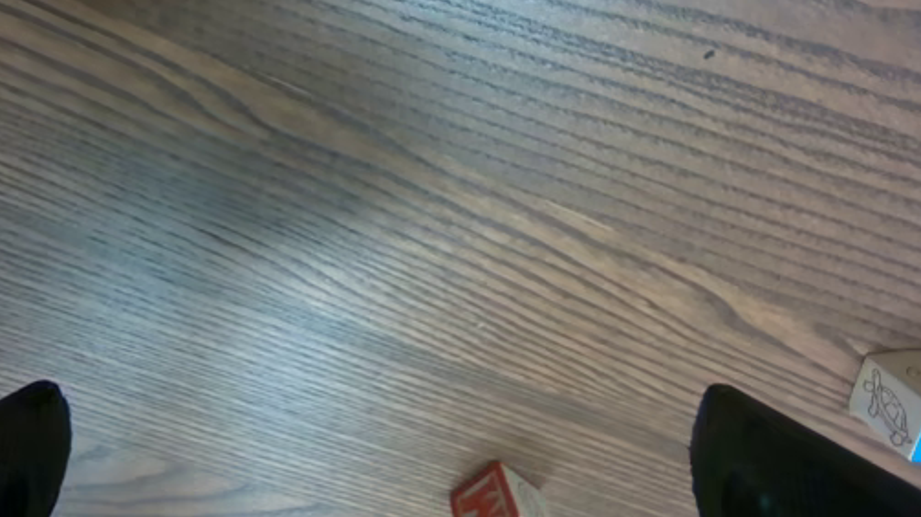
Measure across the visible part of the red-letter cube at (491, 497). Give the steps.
Physical span ≈ 3.9 cm
Edges: (451, 497), (542, 497)
Apparent span = 542 - 451 = 91 px
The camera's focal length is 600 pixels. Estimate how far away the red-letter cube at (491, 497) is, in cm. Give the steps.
Depth = focal length · physical span / apparent span = 600 · 3.9 / 91 = 25.7 cm
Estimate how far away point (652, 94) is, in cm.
19.4
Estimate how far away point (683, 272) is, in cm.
22.3
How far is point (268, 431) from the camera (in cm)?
23.8
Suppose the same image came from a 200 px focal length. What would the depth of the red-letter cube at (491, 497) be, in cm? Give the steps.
Depth = focal length · physical span / apparent span = 200 · 3.9 / 91 = 8.6 cm
